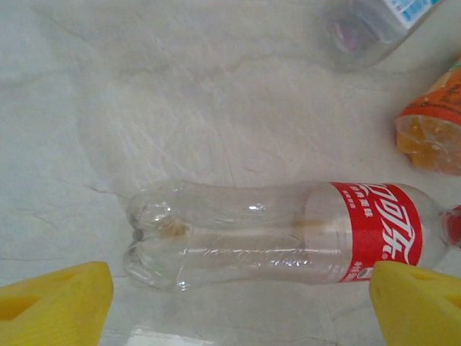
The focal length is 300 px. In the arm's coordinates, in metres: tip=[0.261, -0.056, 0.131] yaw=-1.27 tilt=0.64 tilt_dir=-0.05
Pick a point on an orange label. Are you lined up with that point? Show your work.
Orange label: at (456, 99)
Going straight down, the gripper lands at: (210, 250)
Error right in the picture ≈ 0.161 m
Error up in the picture ≈ 0.091 m
Picture right, in the arm's axes = (cos(yaw), sin(yaw)) = (cos(-1.27), sin(-1.27)) = (0.296, -0.955)
Picture up, in the arm's axes = (-sin(yaw), cos(yaw)) = (0.955, 0.296)
Move = error right × picture right + error up × picture up = 0.161 × (0.296, -0.955) + 0.091 × (0.955, 0.296) = (0.135, -0.127) m
Target = tip + move = (0.261, -0.056) + (0.135, -0.127) = (0.396, -0.183) m
Length of the move = √(0.135² + (-0.127)²) = 0.185 m
Lined up (within 0.02 m)? 0.185 ≥ 0.02, so no
